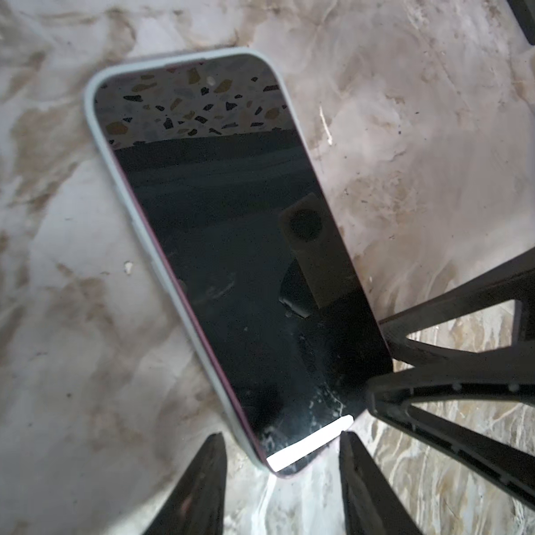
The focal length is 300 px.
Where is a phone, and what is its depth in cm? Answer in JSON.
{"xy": [194, 121], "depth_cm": 11.5}
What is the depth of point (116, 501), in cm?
10.2
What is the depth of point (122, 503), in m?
0.103
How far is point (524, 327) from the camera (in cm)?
12.6
